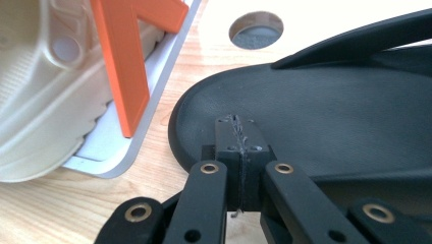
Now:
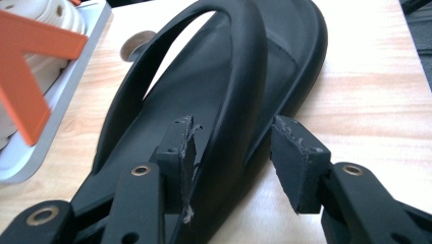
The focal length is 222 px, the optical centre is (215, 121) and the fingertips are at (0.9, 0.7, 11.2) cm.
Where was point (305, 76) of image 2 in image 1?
out of view
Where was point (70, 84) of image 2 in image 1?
[169, 63]
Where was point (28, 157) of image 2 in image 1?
[124, 151]
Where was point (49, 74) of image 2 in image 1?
[147, 46]
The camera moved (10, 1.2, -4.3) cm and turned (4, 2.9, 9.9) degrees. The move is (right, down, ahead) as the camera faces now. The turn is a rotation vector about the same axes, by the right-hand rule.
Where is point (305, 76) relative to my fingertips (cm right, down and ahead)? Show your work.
Same point in image 1: out of view, so can't triangulate
Depth by eye ≈ 14.9 cm
Right of the camera = (x − centre x) × depth ÷ focal length = (305 − 215) × 14.9 ÷ 222 = 6.0 cm
Down from the camera = (y − centre y) × depth ÷ focal length = (76 − 121) × 14.9 ÷ 222 = -3.0 cm
Offset = (right, down, depth) − fingertips = (6.0, -3.0, 14.9) − (0.9, 0.7, 11.2) = (5.1, -3.7, 3.7) cm
Is that point where the fingertips would close? no
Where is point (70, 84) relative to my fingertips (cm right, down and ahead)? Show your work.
Same point in image 1: (169, 63)
Lens distortion: small
Corrected for the turn = (169, 63) rotated by (-4, -2.9, -9.9) degrees = (150, 88)
Disparity in x = 150 − 70 = 80 px
Pixels from centre = 150 − 215 = -65 px
Depth = (focal length × move right − pixels from centre × move ahead) ÷ disparity = (222 × 10 − (-65) × (-4.3)) ÷ 80 = (2220 − 279.5) ÷ 80 = 1940.5 ÷ 80 = 24.3 cm
Right of the camera = (x − centre x) × depth ÷ focal length = (70 − 215) × 24.3 ÷ 222 = -15.9 cm
Down from the camera = (y − centre y) × depth ÷ focal length = (84 − 121) × 24.3 ÷ 222 = -4.0 cm
Offset = (right, down, depth) − fingertips = (-15.9, -4.0, 24.3) − (0.9, 0.7, 11.2) = (-16.8, -4.7, 13.1) cm
Is that point where the fingertips would close? no
